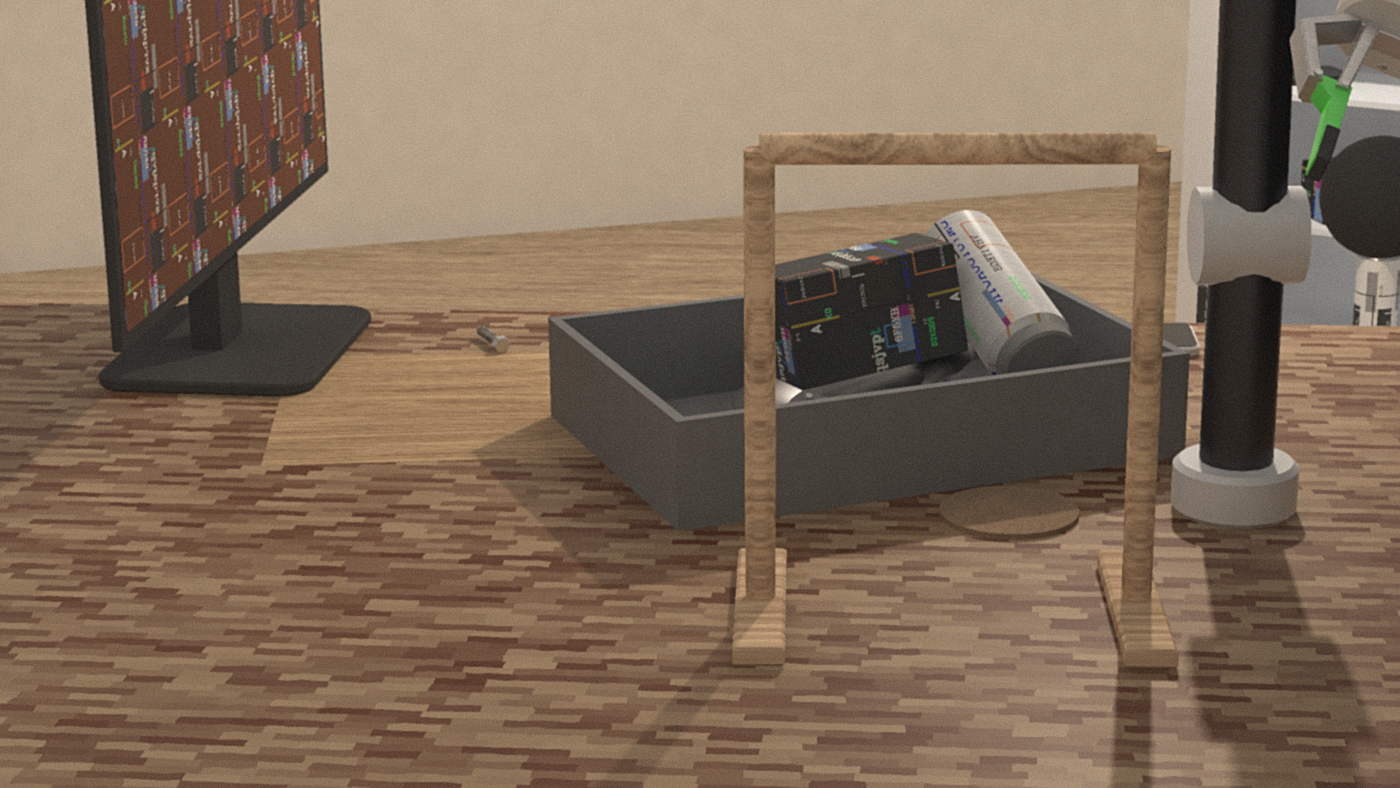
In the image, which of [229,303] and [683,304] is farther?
[229,303]

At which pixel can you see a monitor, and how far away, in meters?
(205, 187), 2.046 meters

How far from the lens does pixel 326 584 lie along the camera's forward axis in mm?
1689

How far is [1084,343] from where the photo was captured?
200.3 cm

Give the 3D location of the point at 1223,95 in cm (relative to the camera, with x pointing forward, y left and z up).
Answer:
(171.0, -32.9, 18.8)

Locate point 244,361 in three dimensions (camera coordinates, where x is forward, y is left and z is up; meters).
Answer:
(2.105, 0.352, 0.025)

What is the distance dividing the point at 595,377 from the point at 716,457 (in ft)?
0.526

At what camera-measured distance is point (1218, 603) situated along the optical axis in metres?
1.646

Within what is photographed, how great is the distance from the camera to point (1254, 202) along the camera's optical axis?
1.714m

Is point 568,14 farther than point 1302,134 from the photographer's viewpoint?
Yes

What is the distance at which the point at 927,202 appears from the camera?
218.79 inches

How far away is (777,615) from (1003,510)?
0.817 ft

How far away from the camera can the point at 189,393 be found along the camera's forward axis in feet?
6.758

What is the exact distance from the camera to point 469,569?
171.1 cm

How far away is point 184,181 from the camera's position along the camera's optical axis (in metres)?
1.996

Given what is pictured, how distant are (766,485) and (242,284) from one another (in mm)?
3529

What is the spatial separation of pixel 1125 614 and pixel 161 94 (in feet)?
2.613

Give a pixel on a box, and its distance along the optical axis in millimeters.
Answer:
(867, 310), 1902 millimeters

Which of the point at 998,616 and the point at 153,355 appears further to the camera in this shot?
the point at 153,355
